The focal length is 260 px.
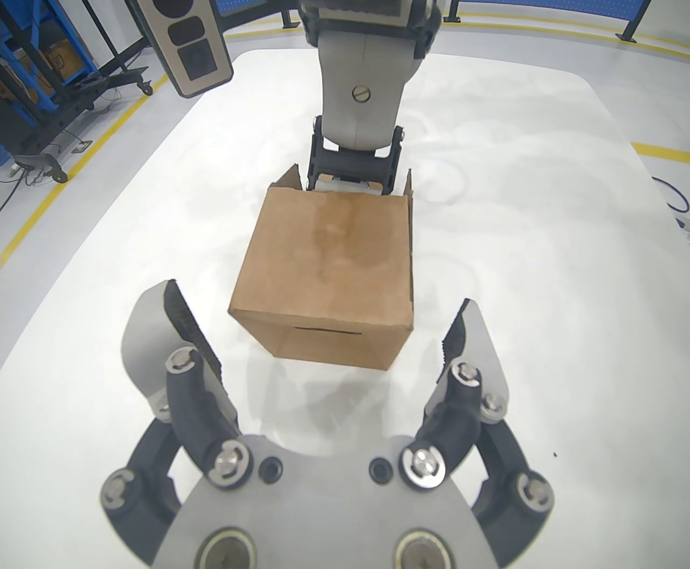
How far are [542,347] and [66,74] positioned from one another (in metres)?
3.240

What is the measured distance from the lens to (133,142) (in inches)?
59.21

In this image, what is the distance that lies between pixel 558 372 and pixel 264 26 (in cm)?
333.4

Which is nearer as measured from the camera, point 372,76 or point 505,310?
point 372,76

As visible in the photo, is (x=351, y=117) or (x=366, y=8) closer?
(x=366, y=8)

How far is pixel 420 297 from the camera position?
20.0 centimetres

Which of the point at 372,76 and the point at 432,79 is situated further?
the point at 432,79

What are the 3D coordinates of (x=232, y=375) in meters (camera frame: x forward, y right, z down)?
(0.177, -0.068, 0.060)

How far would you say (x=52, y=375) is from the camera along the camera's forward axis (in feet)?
0.600

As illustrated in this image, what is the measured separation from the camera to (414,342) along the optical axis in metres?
0.182

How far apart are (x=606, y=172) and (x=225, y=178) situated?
42.2cm

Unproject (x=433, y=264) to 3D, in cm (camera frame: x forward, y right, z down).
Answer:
(21.4, 8.6, -2.1)

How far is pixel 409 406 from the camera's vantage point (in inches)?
6.38

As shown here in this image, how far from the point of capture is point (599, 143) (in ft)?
0.935

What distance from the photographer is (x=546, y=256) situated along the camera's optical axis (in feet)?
0.695

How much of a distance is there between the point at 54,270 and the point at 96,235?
1.273 metres

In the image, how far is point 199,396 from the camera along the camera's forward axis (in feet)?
0.227

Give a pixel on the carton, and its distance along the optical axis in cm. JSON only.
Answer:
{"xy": [329, 258], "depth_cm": 11.8}
